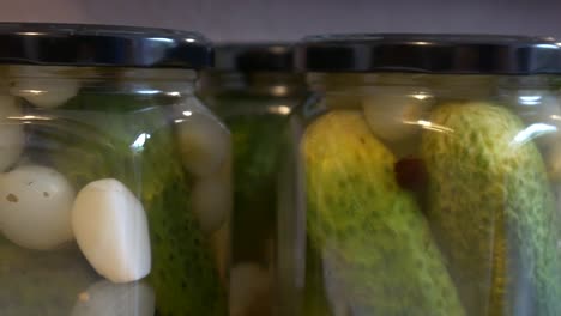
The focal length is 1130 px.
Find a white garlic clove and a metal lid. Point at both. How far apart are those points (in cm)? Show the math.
White garlic clove: at (112, 230), depth ≈ 31.7 cm
Metal lid: at (254, 56), depth ≈ 42.9 cm
Difference across the image ≈ 7.0 cm
Depth difference = 42.9 - 31.7 = 11.2 cm
Total distance = √(difference across the image² + depth difference²) = √(7.0² + 11.2²) = 13.2 cm
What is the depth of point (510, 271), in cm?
32.6
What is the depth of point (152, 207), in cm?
33.0
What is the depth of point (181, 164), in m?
0.345
